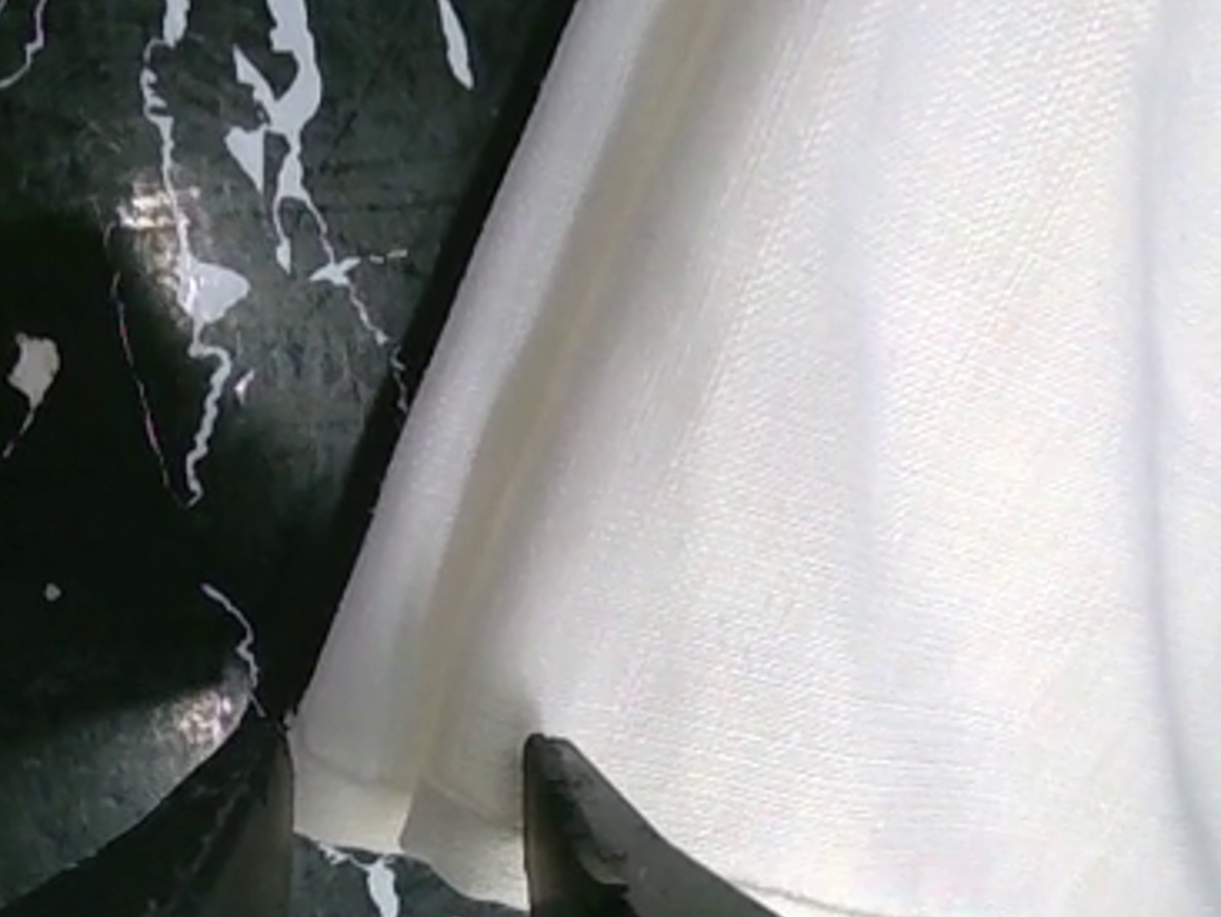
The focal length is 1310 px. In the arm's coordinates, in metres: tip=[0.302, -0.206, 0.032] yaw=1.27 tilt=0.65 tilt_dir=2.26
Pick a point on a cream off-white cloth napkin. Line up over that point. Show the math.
Cream off-white cloth napkin: pixel (949, 448)
Spot straight below the gripper: (359, 701)
Gap right in the picture ≈ 0.089 m
Gap up in the picture ≈ 0.027 m
Picture right, in the arm's axes = (cos(yaw), sin(yaw)) = (cos(1.27), sin(1.27)) = (0.296, 0.955)
Picture up, in the arm's axes = (-sin(yaw), cos(yaw)) = (-0.955, 0.296)
Move = gap right * picture right + gap up * picture up = 0.089 * (0.296, 0.955) + 0.027 * (-0.955, 0.296) = (0.001, 0.093) m
Goal = tip + move = (0.302, -0.206) + (0.001, 0.093) = (0.303, -0.113) m
Length of the move = sqrt(0.001^2 + 0.093^2) = 0.093 m
Lined up before moving (within 0.02 m)? 0.093 >= 0.02, so no
